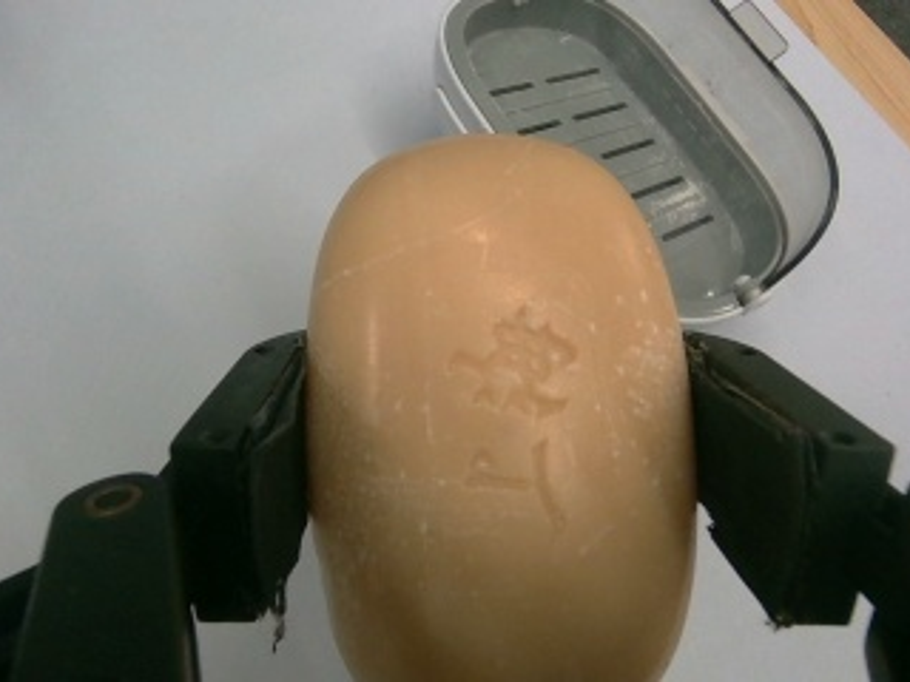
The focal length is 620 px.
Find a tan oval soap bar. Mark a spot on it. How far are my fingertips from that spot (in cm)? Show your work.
Where the fingertips would meet: pixel (493, 388), depth ≈ 11.2 cm
Tan oval soap bar: pixel (499, 413), depth ≈ 7.4 cm
Forward = object depth - fingertip depth = 7.4 - 11.2 = -3.8 cm
Right of the fingertips ≈ -0.2 cm
Down from the fingertips ≈ 0.0 cm
Straight-line distance = sqrt(forward^2 + right^2 + down^2) = sqrt((-3.8)^2 + (-0.2)^2 + 0.0^2) = 3.8 cm
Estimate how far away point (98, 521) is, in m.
0.06
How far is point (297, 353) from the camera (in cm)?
9.3
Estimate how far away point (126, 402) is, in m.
0.19
